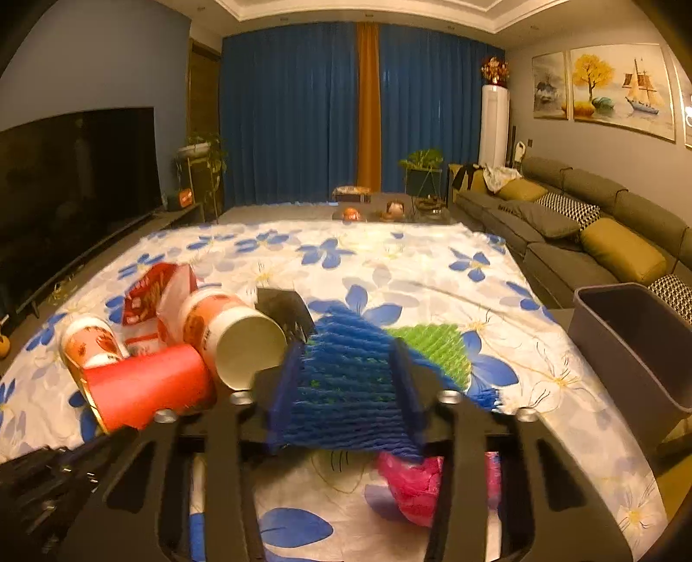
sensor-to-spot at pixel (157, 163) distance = 1.472 m
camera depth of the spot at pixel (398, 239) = 0.468 m
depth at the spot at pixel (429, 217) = 0.901 m
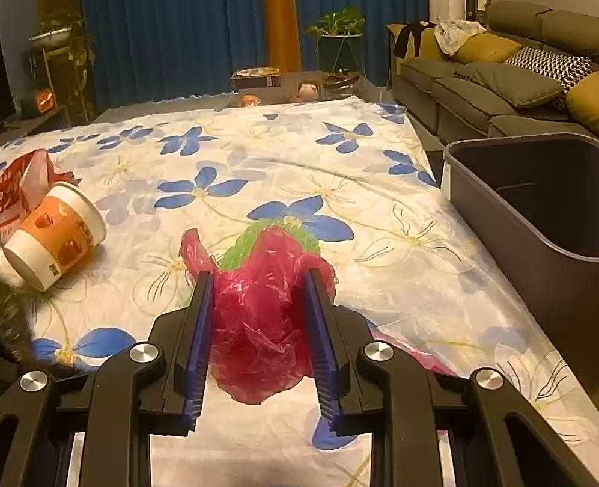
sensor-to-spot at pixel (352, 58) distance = 1.279 m
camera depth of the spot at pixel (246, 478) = 0.160 m
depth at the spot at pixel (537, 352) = 0.203 m
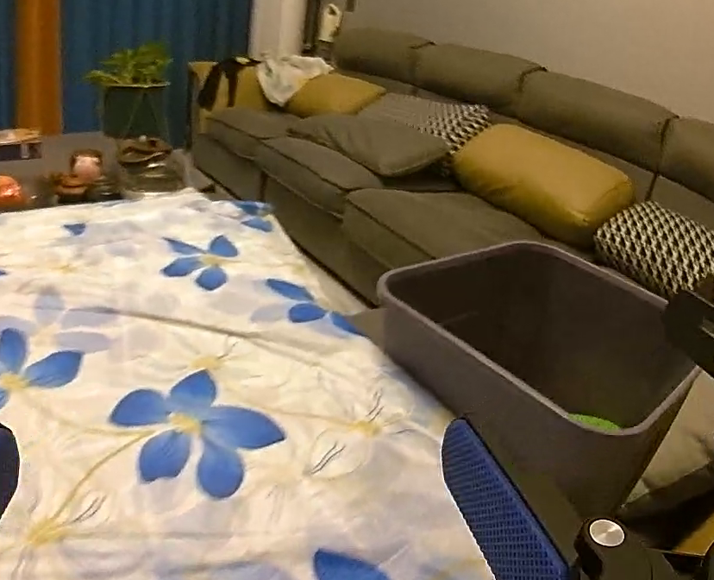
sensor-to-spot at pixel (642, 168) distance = 1.606 m
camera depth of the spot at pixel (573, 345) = 0.488 m
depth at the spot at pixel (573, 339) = 0.489 m
